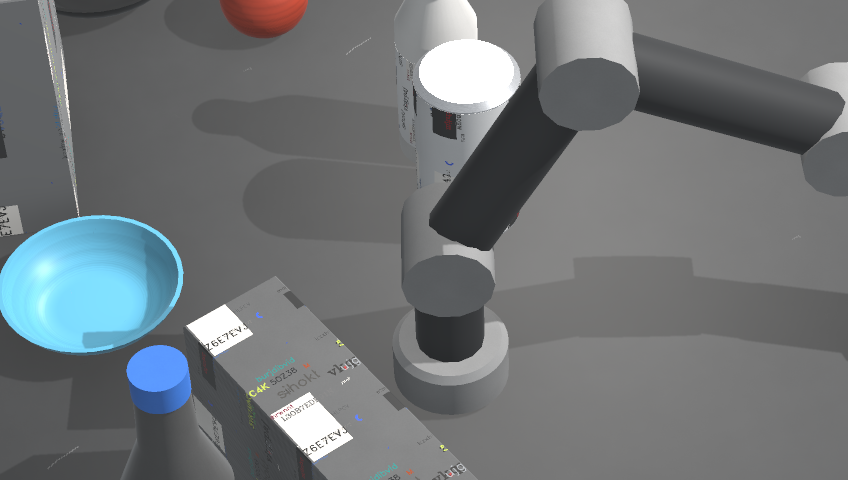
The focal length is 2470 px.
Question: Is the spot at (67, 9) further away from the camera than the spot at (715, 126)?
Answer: yes

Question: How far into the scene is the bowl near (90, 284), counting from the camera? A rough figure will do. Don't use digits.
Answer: five feet

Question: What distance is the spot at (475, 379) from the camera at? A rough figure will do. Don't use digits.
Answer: five feet

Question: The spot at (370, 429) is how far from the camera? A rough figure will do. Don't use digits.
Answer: four feet

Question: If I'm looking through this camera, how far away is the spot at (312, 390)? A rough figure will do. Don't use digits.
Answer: four feet

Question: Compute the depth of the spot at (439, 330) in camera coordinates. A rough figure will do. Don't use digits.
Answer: five feet

